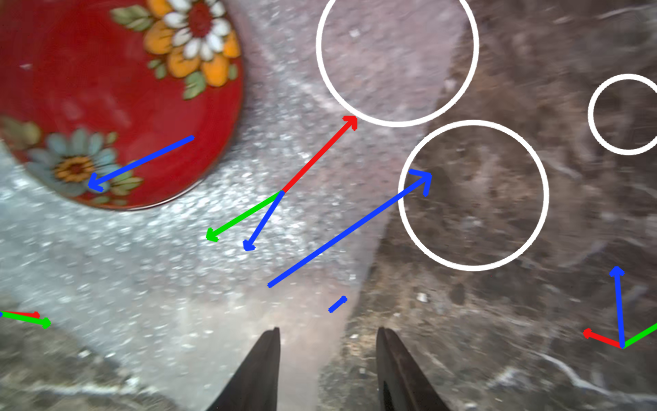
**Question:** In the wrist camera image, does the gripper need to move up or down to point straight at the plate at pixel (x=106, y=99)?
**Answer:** up

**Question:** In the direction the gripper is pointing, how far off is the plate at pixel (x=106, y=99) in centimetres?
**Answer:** 10.8

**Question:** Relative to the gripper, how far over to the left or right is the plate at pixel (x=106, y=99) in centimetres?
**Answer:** 15.0 to the left

